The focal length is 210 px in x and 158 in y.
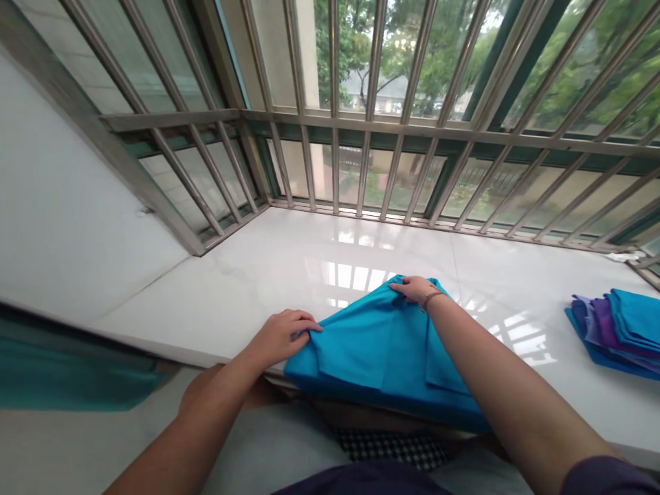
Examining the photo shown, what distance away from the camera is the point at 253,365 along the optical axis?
402 mm

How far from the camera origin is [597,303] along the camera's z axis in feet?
1.39

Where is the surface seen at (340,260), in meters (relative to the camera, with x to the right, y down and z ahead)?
(0.074, 0.100, 1.265)

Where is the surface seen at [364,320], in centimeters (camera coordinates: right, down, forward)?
(8.6, 22.5, 50.5)

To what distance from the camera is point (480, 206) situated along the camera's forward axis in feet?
12.21

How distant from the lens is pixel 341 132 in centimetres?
66.1

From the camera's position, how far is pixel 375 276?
1293 mm

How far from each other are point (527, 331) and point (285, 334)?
205.7 centimetres

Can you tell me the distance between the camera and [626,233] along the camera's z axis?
2.014ft

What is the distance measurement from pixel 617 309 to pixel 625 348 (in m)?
0.10

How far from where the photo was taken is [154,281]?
25.18 inches

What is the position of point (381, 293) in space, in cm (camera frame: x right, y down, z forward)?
(13.9, 15.8, 55.1)

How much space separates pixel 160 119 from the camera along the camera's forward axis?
47.5 cm

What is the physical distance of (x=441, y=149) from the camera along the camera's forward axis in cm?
59.1

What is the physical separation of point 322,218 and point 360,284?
2.486ft
